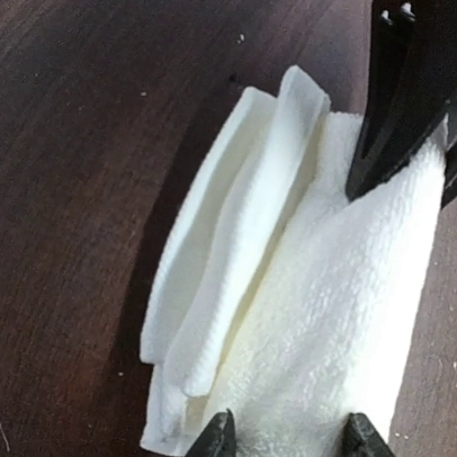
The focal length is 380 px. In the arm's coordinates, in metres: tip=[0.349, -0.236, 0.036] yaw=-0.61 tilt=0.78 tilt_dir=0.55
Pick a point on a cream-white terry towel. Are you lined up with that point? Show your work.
Cream-white terry towel: at (288, 286)
Spot straight below the gripper: (288, 431)
Error right in the picture ≈ 0.002 m
Error up in the picture ≈ 0.041 m
Picture right, in the arm's axes = (cos(yaw), sin(yaw)) = (cos(-0.61), sin(-0.61)) = (0.820, -0.573)
Picture up, in the arm's axes = (-sin(yaw), cos(yaw)) = (0.573, 0.820)
Move = error right × picture right + error up × picture up = 0.002 × (0.820, -0.573) + 0.041 × (0.573, 0.820) = (0.025, 0.032) m
Target = tip + move = (0.349, -0.236) + (0.025, 0.032) = (0.374, -0.204) m
Distance to move = √(0.025² + 0.032²) = 0.041 m
Lined up (within 0.02 m)? 0.041 ≥ 0.02, so no
